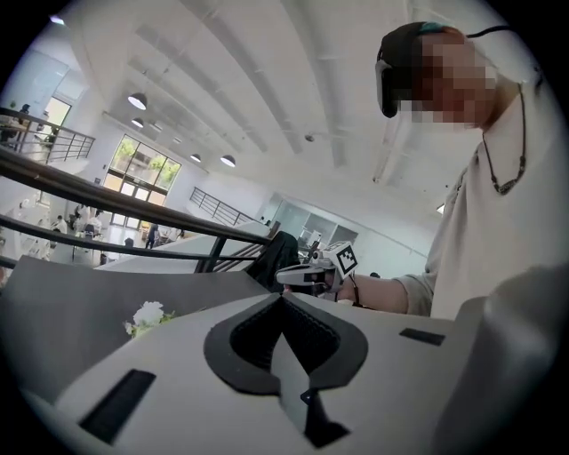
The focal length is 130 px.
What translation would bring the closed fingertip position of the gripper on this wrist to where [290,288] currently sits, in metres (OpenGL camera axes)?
(0.009, -0.077, -0.162)

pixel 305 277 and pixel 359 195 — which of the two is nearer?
pixel 305 277

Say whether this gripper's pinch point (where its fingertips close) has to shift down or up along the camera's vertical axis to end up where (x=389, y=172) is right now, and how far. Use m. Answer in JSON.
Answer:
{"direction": "up", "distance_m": 1.229}

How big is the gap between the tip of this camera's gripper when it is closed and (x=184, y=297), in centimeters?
56.7

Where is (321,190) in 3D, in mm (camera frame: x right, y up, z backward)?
(1111, 1049, -3656)

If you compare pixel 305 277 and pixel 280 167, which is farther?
pixel 280 167

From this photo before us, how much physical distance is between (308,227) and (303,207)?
810mm

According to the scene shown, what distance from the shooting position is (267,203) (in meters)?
4.60

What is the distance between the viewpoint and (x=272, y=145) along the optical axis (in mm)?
4098

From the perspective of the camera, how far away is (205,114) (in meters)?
3.20

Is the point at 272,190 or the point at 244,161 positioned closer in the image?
the point at 272,190

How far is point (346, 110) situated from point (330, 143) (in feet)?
2.81

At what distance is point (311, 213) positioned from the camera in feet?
16.90

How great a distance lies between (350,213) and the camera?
10.519 ft

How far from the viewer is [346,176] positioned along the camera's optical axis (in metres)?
3.40

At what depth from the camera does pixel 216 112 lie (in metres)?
3.04

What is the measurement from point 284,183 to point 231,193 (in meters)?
2.27

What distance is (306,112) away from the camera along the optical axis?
236.2 centimetres

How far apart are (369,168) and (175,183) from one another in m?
7.41

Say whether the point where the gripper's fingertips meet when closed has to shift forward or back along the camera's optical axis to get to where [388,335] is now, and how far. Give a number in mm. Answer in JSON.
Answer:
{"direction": "back", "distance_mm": 62}

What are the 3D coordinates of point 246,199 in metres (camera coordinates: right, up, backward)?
(-1.299, 1.033, -4.799)

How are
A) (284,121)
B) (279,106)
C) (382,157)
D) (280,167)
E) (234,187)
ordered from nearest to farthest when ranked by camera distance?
(382,157)
(279,106)
(284,121)
(280,167)
(234,187)

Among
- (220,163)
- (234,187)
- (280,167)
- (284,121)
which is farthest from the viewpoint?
(220,163)

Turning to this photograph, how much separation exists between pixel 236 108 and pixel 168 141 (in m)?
3.46

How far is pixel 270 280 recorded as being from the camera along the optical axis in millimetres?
996

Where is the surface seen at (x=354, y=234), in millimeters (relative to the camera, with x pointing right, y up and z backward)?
(2532, -233, -4394)

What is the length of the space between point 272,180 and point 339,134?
2.55m
